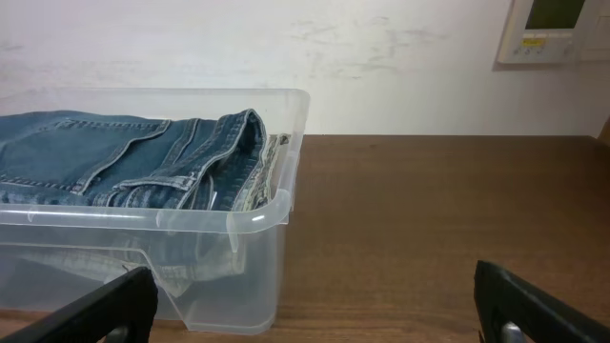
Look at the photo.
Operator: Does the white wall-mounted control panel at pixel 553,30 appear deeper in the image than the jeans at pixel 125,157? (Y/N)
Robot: Y
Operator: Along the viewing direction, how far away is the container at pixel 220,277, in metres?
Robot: 0.229 metres
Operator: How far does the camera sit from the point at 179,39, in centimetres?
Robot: 55.1 centimetres
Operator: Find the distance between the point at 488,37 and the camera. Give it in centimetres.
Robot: 52.7 centimetres
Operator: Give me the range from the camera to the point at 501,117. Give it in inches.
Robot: 23.5 inches
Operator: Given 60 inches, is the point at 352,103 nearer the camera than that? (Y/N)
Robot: Y
